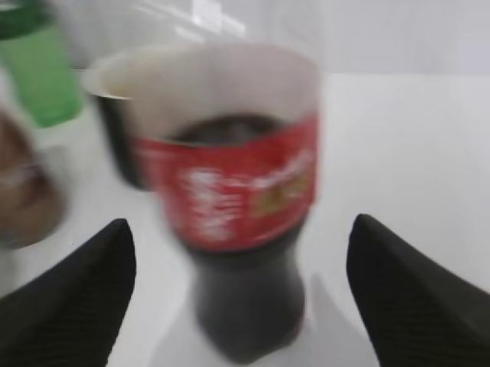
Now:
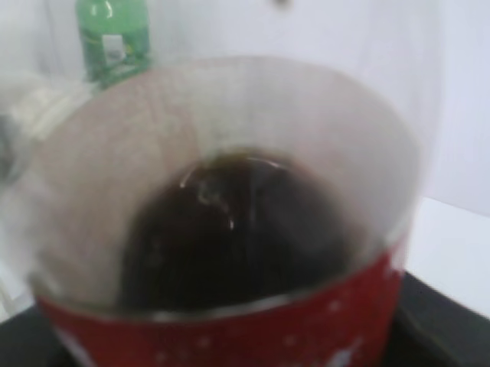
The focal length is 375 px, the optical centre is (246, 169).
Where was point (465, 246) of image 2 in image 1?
[411, 106]
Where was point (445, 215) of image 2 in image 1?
[381, 85]
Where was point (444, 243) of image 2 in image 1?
[388, 110]
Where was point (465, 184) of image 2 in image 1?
[393, 46]
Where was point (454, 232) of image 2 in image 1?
[396, 97]
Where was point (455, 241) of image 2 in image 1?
[399, 105]
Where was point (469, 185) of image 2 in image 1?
[398, 45]
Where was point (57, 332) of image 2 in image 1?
on the gripper
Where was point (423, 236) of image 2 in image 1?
[364, 111]
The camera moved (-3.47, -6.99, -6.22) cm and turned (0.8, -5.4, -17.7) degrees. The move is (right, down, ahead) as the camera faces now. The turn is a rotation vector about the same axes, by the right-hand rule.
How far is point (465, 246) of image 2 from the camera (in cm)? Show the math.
In image 1: (411, 106)
Lens distortion: small
With the camera's turn undone = (411, 106) rotated by (-0.8, 5.4, 17.7) degrees = (466, 170)
Shift in y = 170 - 246 = -76 px
Pixels from centre = 170 - 169 = 1 px
Depth = (focal length * move down - pixels from centre * move ahead) / shift = (375 * (-6.99) - 1 * (-6.22)) / (-76) = (-2621.25 - (-6.22)) / (-76) = -2615.03 / (-76) = 34.4 cm
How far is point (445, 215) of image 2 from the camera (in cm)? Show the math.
In image 1: (381, 85)
Lens distortion: small
With the camera's turn undone = (381, 85) rotated by (-0.8, 5.4, 17.7) degrees = (441, 139)
Shift in y = 139 - 215 = -76 px
Pixels from centre = 139 - 169 = -30 px
Depth = (focal length * move down - pixels from centre * move ahead) / shift = (375 * (-6.99) - (-30) * (-6.22)) / (-76) = (-2621.25 - 186.6) / (-76) = -2807.85 / (-76) = 36.9 cm
